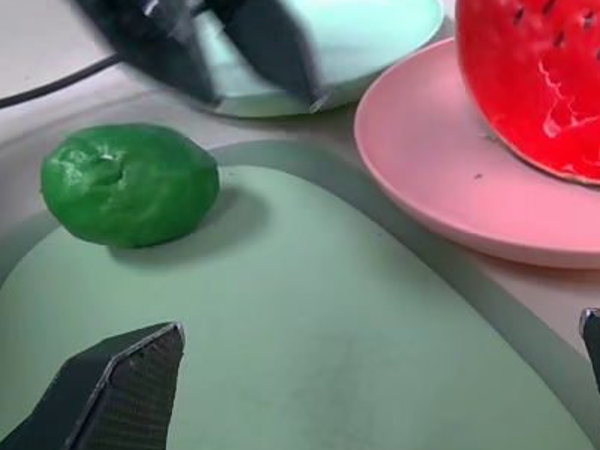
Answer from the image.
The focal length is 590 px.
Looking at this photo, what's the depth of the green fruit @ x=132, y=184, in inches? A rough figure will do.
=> 9 inches
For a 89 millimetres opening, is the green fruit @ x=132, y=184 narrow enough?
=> yes
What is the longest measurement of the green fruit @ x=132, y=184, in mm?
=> 72 millimetres
